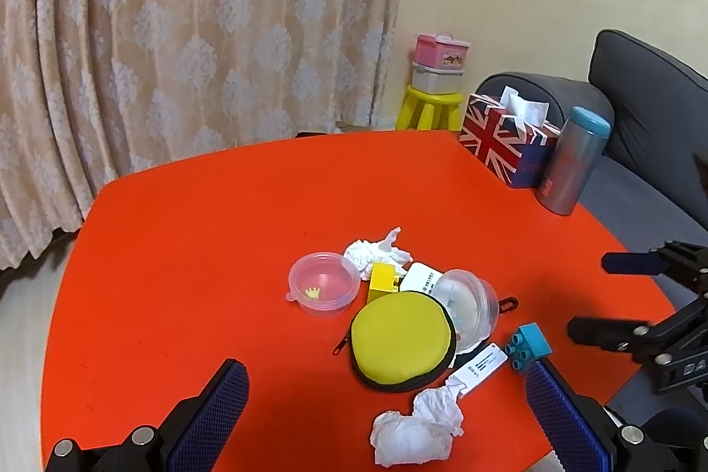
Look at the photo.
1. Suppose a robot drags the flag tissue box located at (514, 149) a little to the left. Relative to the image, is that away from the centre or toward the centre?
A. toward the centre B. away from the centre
A. toward the centre
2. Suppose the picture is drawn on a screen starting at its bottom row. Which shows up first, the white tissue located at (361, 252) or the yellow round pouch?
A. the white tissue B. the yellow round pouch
B. the yellow round pouch
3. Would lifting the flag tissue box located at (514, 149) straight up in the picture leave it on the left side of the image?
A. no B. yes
A. no
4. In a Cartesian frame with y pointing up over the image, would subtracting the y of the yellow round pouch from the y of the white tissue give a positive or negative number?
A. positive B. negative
A. positive
